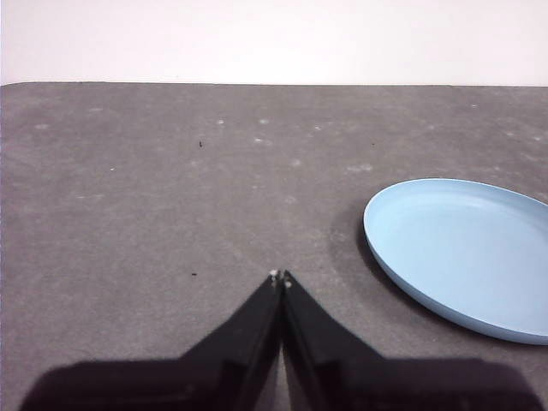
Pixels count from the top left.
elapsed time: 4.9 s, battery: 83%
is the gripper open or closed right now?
it looks closed, with the fingertips together.

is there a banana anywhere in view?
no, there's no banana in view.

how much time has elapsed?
4.9 s

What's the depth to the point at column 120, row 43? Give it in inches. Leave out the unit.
27.0

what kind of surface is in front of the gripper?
it's a flat, brownish-grey surface with small specks and marks on it.

